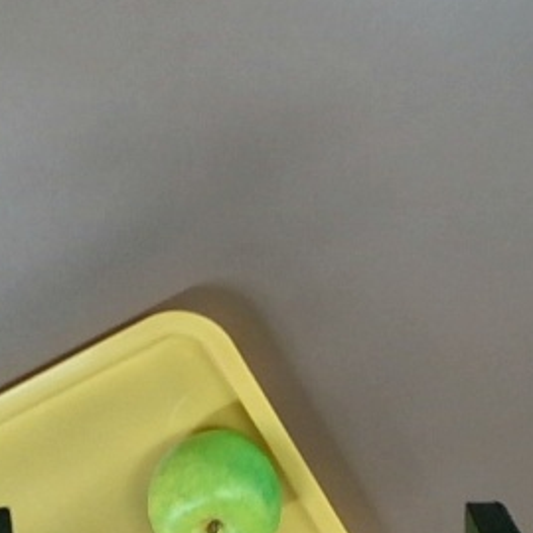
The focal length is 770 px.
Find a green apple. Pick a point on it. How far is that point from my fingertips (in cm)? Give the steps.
Where the fingertips would meet: at (240, 520), depth ≈ 16.4 cm
Green apple: at (214, 500), depth ≈ 44.6 cm
Ahead = object depth − fingertip depth = 44.6 − 16.4 = 28.2 cm
Right of the fingertips ≈ -3.4 cm
Down from the fingertips ≈ 9.2 cm
Distance = √(ahead² + right² + down²) = √(28.2² + (-3.4)² + 9.2²) = 29.9 cm
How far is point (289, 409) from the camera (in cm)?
50.8
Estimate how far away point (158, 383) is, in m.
0.499
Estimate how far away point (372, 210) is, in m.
0.469
